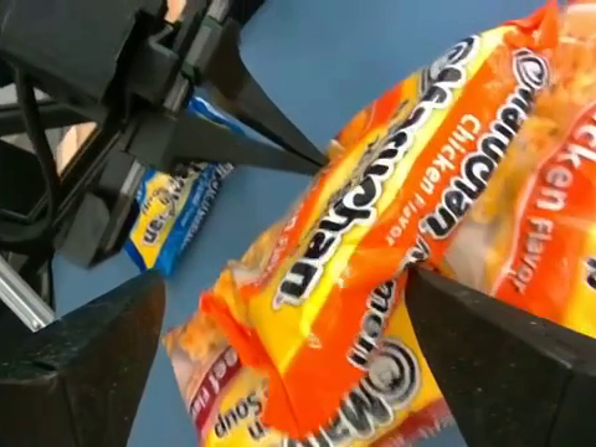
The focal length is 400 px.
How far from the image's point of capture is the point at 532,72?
0.439 feet

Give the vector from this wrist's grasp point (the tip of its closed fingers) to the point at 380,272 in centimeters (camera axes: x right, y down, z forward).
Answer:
(2.3, -0.5, 0.6)

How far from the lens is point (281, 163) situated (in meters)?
0.191

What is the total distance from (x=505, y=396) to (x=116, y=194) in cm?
16.5

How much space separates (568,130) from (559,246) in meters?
0.036

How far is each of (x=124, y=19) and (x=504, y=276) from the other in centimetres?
15.2

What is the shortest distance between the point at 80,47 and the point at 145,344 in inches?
4.15

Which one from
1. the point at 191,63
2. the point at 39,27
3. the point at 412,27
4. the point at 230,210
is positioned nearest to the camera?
the point at 39,27

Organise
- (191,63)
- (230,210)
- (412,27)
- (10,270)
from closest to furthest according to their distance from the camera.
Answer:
(191,63) < (412,27) < (230,210) < (10,270)

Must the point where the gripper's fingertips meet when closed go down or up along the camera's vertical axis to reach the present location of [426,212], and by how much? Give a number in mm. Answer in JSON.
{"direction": "up", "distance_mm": 21}

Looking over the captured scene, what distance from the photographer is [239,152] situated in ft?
0.603

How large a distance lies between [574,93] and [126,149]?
0.531 feet

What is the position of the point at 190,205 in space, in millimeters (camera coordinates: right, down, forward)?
(-74, -12, 274)

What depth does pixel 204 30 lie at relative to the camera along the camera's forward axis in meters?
0.163

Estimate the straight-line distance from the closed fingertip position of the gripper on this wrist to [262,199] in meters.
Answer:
0.151

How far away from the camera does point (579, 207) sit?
0.124 m

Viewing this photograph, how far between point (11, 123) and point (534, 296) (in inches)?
14.94

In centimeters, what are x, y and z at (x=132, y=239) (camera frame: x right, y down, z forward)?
(-12.1, 1.1, 28.5)

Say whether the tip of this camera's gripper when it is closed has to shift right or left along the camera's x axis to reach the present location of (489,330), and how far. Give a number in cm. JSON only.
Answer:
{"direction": "right", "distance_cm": 3.6}

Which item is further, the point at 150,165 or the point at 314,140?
the point at 314,140

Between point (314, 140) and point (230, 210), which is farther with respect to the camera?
point (230, 210)

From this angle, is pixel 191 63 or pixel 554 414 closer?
pixel 554 414

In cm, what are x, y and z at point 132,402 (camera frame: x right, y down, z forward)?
(-3.5, 3.8, 8.3)

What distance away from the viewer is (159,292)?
9.9cm

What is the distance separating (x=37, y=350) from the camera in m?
0.061

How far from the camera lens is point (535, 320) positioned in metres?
0.079

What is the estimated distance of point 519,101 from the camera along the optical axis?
13.1cm
